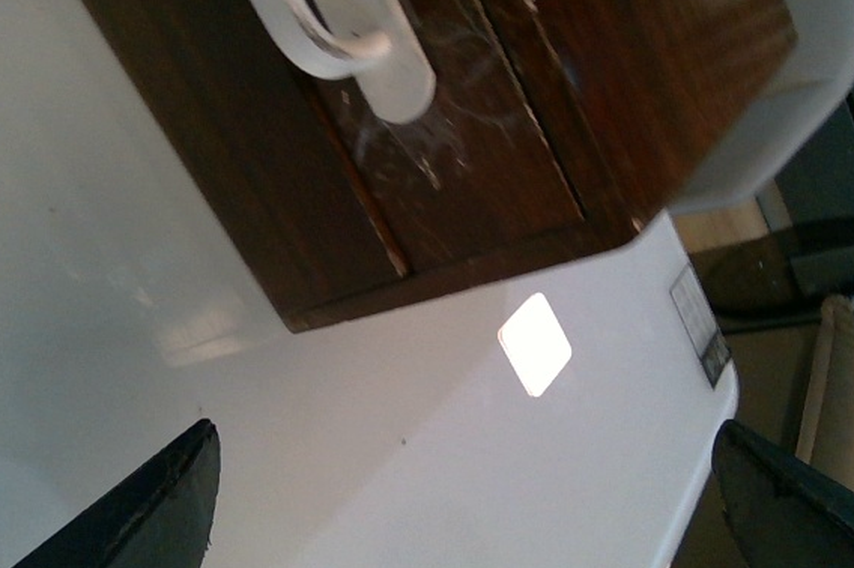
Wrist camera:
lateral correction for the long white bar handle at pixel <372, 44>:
left
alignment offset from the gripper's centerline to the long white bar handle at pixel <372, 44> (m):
left 0.02, then up 0.05
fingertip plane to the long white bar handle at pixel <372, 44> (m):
0.12
